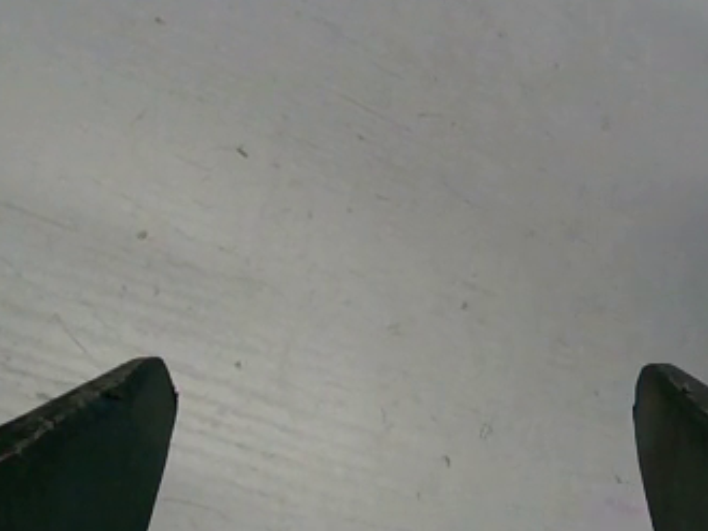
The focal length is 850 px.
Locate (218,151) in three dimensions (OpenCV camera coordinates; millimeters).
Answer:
(-42, -36, 270)

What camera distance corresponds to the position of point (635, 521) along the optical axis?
12.55 inches

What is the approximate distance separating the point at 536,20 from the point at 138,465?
0.917ft

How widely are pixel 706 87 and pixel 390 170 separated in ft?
0.653

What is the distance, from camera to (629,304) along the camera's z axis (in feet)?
1.127

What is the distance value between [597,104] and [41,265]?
237mm

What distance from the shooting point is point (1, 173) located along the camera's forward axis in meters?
0.237

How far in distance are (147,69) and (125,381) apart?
15.4 cm

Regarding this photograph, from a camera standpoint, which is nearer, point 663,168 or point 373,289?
point 373,289

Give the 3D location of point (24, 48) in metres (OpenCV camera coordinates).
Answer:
(-0.092, -0.061, 0.248)

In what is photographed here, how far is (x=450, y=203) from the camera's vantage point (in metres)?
0.310

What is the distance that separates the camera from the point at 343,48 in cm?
30.2

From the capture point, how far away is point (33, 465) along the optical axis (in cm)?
10.3

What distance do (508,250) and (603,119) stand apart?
87 millimetres

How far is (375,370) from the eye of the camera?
279mm

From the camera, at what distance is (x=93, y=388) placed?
0.130 meters

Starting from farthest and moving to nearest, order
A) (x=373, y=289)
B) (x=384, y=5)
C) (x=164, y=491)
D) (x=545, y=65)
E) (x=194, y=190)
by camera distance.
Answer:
(x=545, y=65) → (x=384, y=5) → (x=373, y=289) → (x=194, y=190) → (x=164, y=491)

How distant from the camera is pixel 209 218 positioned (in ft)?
0.863

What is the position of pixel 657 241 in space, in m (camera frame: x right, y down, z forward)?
(0.133, -0.010, 0.361)

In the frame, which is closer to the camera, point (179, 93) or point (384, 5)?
point (179, 93)

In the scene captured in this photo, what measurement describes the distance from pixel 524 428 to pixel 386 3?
0.165 meters

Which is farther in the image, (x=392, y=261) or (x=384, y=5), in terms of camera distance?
(x=384, y=5)

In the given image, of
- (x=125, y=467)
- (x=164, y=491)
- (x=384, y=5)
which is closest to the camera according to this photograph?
(x=125, y=467)
